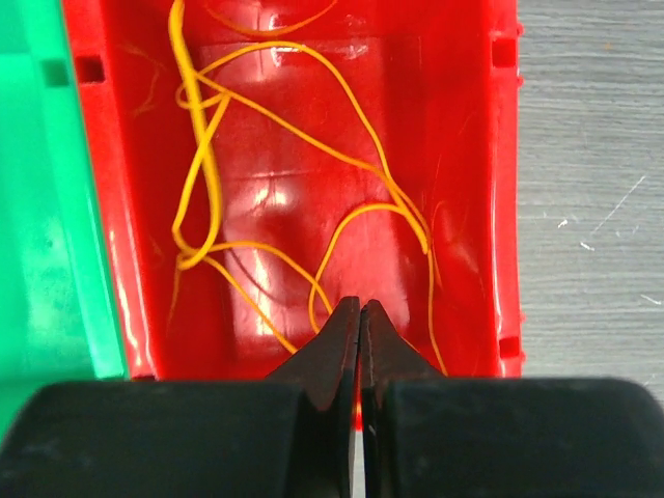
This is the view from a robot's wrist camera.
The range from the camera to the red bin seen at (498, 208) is 0.13 m.
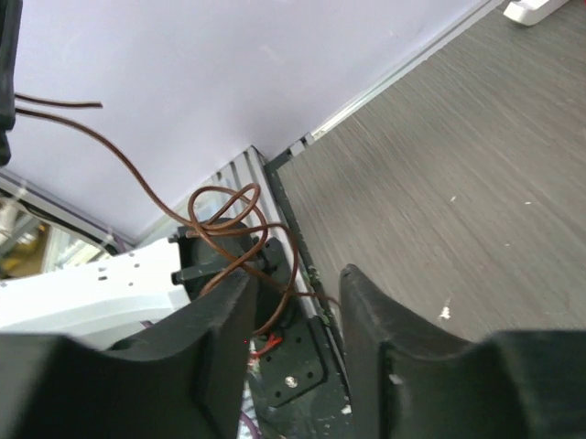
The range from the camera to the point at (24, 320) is 0.32 m.
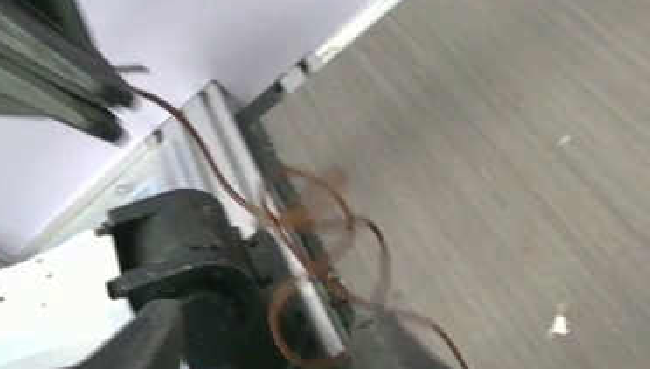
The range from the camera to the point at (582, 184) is 0.45 m.
